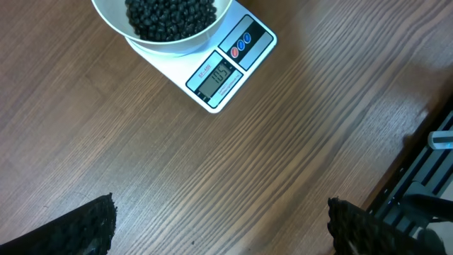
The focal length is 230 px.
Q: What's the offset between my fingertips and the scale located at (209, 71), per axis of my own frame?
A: Left 2.5 cm / up 0.0 cm / forward 25.7 cm
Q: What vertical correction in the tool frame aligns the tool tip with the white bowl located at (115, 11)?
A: Up 7.7 cm
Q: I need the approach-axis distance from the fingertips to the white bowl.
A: 23.6 cm
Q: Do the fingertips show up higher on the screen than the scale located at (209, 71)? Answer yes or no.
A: No
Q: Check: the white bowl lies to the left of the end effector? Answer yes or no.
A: Yes
